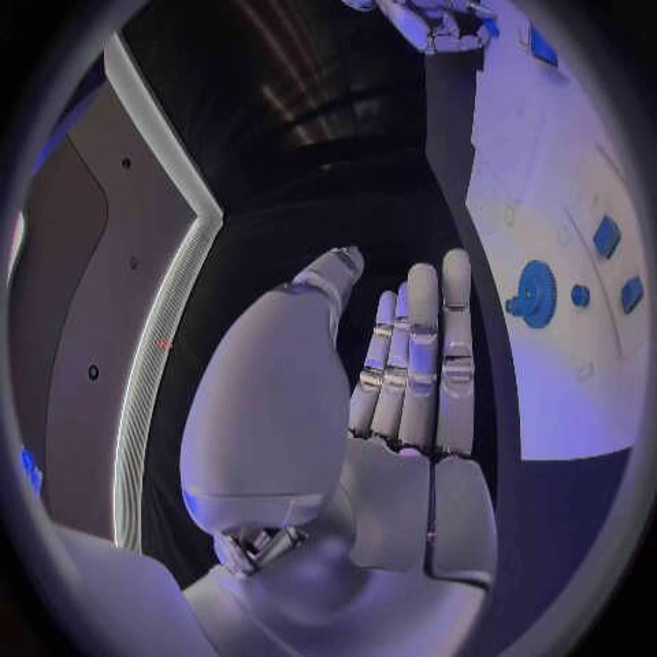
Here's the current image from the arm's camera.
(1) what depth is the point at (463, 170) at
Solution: Around 29.9 cm.
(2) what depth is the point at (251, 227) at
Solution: Around 138.0 cm.
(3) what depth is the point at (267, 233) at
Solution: Around 126.2 cm.
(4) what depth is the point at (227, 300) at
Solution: Around 116.1 cm.
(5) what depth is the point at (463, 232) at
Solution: Around 36.8 cm.
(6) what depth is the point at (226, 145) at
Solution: Around 116.3 cm.
